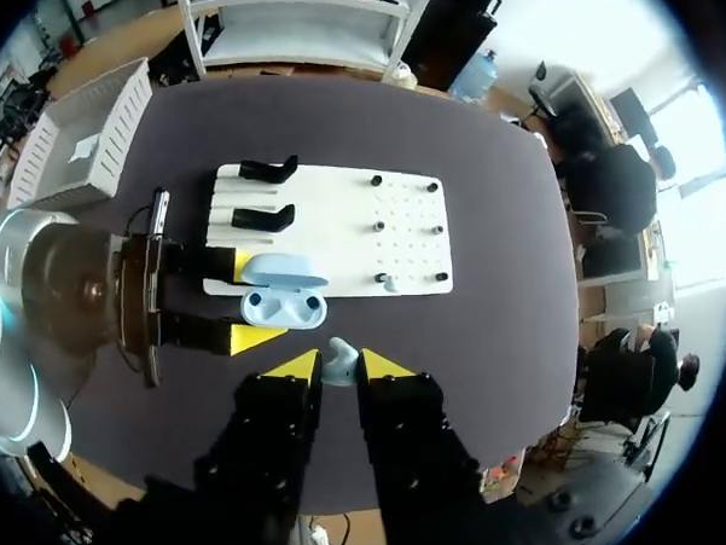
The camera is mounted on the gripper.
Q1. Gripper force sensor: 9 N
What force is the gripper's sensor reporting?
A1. 9 N

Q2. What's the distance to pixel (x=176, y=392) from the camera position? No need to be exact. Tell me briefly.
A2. From where the picture was taken, pixel (x=176, y=392) is about 22 centimetres away.

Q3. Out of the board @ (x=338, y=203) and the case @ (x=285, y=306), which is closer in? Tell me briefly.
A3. Comparing the board @ (x=338, y=203) with the case @ (x=285, y=306), the nearer to the camera is the case.

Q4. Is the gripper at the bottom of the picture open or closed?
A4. It is closed around a small earbud.

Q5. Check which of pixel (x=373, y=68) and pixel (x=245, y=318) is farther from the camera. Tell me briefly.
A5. For pixel (x=373, y=68) versus pixel (x=245, y=318), the deeper object is pixel (x=373, y=68).

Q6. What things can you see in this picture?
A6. I can see robot grippers with yellow tips, an earbud and its open case, a white board with black pieces, a white basket, a dark table, and people sitting in the background.

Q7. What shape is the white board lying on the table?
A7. Rectangular

